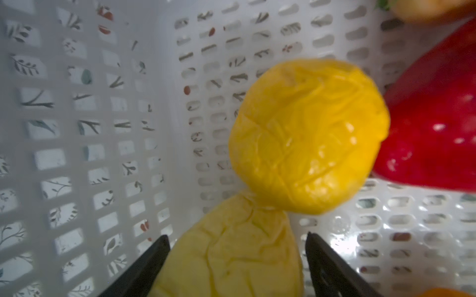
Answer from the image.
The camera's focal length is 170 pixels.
**Which way to the strawberry located at [427, 154] from the tool tip, left or right? Reply in plain English.**
Right!

**How much should the hand move up or down, in its own frame, to line up with the strawberry located at [427, 154]? Reply in plain English.**
Should be 5.9 centimetres up.

